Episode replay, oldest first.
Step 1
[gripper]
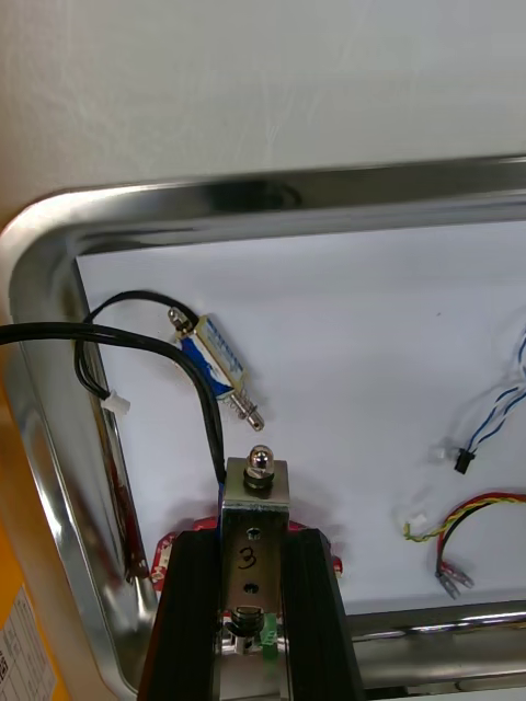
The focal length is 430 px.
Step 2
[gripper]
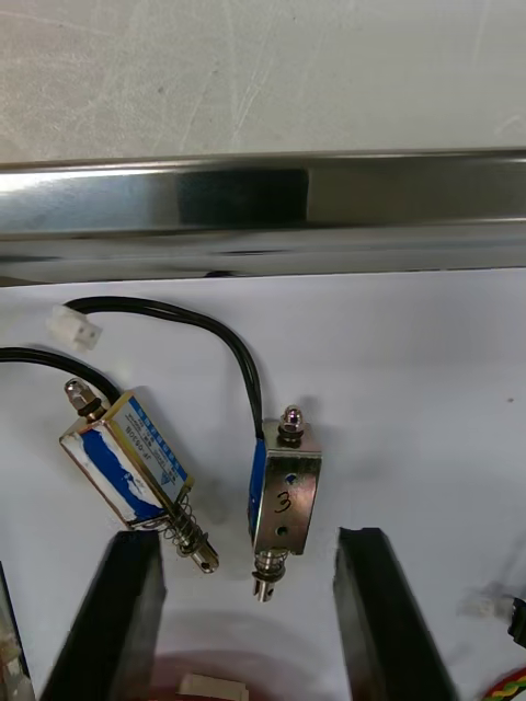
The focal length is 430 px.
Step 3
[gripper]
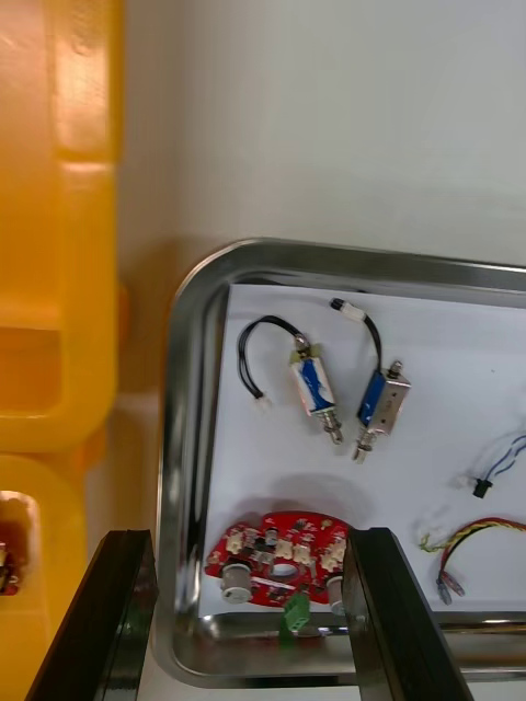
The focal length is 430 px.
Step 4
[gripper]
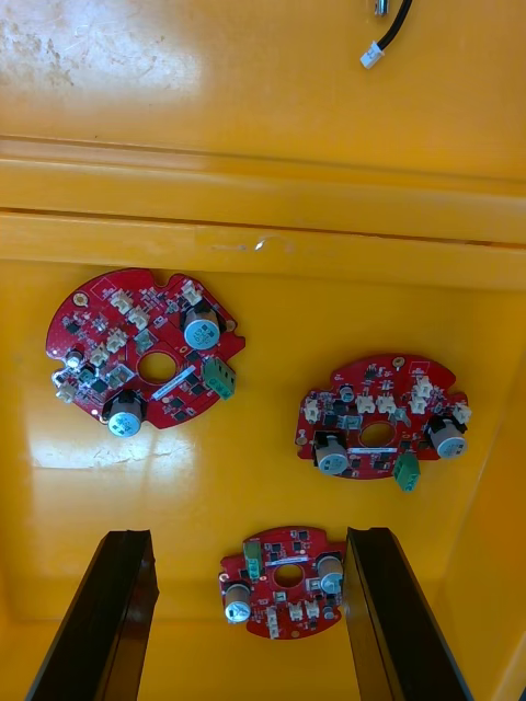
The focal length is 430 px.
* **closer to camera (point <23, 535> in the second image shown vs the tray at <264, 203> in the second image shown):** The tray at <264, 203> in the second image shown
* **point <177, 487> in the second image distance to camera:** 10.6 cm
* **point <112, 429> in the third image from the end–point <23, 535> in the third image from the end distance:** 5.4 cm
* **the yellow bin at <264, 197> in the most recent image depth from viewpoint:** 13.3 cm
